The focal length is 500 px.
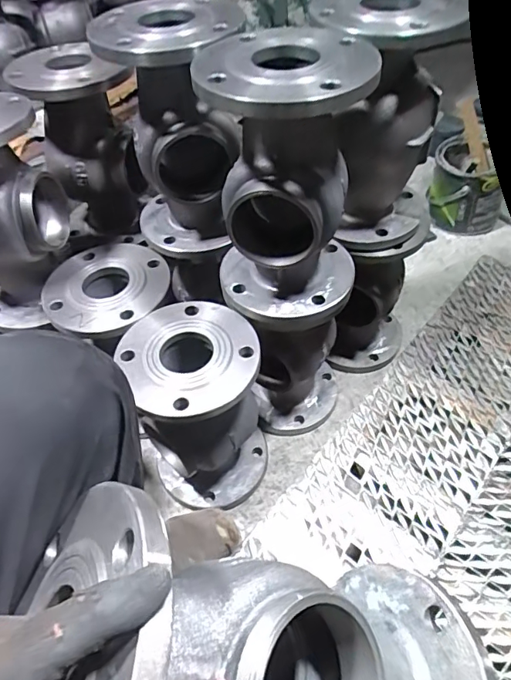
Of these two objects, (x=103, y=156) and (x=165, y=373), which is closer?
(x=165, y=373)

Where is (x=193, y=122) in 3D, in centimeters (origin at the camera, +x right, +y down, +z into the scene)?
(-7.6, -26.6, 61.1)

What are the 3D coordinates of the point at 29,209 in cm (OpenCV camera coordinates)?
(-30.4, -17.6, 67.4)

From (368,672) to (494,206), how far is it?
1.064 meters

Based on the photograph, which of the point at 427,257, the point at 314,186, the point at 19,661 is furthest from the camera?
the point at 427,257

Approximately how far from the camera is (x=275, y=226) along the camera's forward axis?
0.636 metres

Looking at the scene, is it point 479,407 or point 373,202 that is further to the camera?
point 373,202

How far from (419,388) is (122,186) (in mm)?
576

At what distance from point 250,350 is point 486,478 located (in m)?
0.310

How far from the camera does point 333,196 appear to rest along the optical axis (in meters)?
0.535

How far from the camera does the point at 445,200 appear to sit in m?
1.126

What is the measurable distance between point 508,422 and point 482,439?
0.148ft

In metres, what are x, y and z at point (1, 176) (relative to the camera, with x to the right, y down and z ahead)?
(-0.312, -0.200, 0.614)

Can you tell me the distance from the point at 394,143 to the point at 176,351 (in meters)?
0.378

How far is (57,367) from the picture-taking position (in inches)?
11.82

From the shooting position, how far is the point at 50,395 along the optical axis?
0.949ft

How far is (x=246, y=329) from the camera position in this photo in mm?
615

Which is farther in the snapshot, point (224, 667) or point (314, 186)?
point (314, 186)

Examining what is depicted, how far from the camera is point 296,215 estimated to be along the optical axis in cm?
62.9

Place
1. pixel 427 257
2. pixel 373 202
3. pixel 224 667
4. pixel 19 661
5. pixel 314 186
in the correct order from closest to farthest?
pixel 19 661
pixel 224 667
pixel 314 186
pixel 373 202
pixel 427 257

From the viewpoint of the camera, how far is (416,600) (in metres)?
0.387

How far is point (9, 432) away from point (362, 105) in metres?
0.525

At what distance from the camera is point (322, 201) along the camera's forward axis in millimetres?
527
